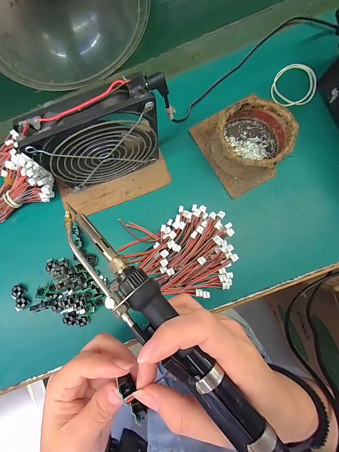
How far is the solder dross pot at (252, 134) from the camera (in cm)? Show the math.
Endpoints: (215, 131), (298, 131)
Real span ≈ 9.8 cm
Apparent span = 298 - 215 = 83 px
Focal length ≈ 220 px
Depth = focal length * real span / apparent span = 220 * 9.8 / 83 = 26.0 cm
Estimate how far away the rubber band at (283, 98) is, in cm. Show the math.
Endpoints: (270, 86), (316, 86)
Real span ≈ 6.0 cm
Apparent span = 316 - 270 = 46 px
Depth = focal length * real span / apparent span = 220 * 6.0 / 46 = 28.7 cm
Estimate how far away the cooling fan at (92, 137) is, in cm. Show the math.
Endpoints: (18, 150), (168, 94)
Real span ≈ 16.9 cm
Apparent span = sqrt((168 - 18)^2 + (150 - 94)^2) = 160 px
Depth = focal length * real span / apparent span = 220 * 16.9 / 160 = 23.2 cm
